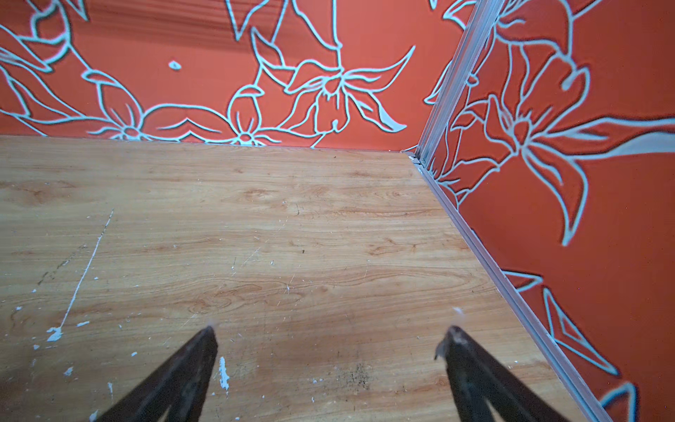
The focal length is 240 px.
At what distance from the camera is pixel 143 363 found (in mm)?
232

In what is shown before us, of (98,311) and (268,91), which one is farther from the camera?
(268,91)

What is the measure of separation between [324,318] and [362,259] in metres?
0.103

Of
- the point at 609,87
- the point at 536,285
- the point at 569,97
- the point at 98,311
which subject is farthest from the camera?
the point at 536,285

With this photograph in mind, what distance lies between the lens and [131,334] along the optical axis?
0.248m

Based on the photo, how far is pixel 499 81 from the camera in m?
0.443

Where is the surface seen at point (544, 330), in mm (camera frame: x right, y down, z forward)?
(335, 184, 369)

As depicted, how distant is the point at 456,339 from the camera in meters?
0.085

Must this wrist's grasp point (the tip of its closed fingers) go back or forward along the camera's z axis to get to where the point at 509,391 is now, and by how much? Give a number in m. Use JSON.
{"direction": "back", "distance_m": 0.032}

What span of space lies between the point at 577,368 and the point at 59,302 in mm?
656

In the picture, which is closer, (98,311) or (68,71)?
(98,311)

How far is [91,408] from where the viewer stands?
20.5 centimetres

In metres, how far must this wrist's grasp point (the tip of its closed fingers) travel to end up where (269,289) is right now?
0.228

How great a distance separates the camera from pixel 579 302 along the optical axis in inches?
12.93

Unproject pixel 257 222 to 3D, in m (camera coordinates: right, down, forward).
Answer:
(-0.116, 0.027, 0.379)

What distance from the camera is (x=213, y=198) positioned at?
403 millimetres

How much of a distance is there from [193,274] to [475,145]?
558 mm

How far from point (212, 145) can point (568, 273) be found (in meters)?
0.658

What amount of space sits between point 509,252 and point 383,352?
12.43 inches

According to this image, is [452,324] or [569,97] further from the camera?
[569,97]

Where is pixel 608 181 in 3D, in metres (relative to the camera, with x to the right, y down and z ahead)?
(0.352, -0.026, 0.299)

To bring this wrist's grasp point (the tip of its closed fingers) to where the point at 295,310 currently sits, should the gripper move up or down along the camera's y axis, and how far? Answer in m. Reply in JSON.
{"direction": "down", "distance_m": 0.071}

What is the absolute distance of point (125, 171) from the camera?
1.376ft

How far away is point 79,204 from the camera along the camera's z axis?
0.355m

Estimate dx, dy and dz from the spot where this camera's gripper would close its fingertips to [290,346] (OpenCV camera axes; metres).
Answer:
(-0.042, 0.097, 0.166)

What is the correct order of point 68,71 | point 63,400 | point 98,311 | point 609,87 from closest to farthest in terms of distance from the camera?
point 63,400, point 98,311, point 609,87, point 68,71

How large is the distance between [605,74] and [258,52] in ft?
1.721
